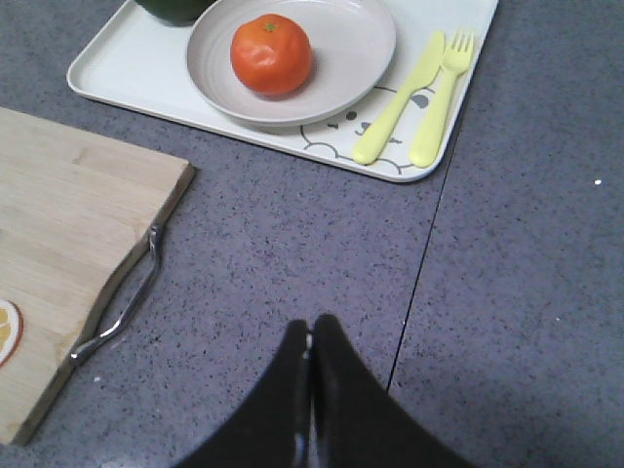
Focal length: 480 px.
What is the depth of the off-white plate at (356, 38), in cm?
45.1
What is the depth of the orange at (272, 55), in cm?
42.6
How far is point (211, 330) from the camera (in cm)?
34.8
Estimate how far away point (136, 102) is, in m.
0.468
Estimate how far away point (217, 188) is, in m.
0.412
